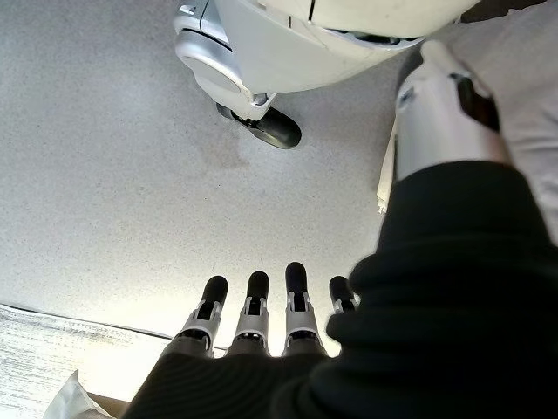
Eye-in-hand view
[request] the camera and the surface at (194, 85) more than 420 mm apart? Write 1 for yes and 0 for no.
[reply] 1
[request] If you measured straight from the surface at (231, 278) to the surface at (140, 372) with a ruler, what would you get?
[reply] 363 mm
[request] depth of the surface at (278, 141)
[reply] 566 mm
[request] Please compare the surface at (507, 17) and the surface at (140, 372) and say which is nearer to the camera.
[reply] the surface at (507, 17)
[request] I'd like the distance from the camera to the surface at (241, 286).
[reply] 693 mm
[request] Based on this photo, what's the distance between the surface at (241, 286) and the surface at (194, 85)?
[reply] 481 mm
